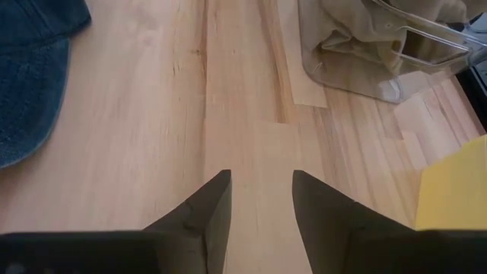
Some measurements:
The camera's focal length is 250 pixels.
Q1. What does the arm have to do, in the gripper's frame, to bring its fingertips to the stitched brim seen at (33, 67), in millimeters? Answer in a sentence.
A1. Go 169 millimeters to the left, 41 millimeters up and 96 millimeters forward.

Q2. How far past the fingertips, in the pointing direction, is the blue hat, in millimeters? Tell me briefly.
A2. 116 millimeters or so.

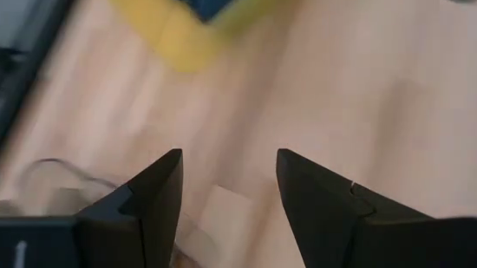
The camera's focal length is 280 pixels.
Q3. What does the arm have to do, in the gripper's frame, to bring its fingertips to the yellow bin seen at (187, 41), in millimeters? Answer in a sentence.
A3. Go 32 millimeters to the left, 25 millimeters up and 238 millimeters forward.

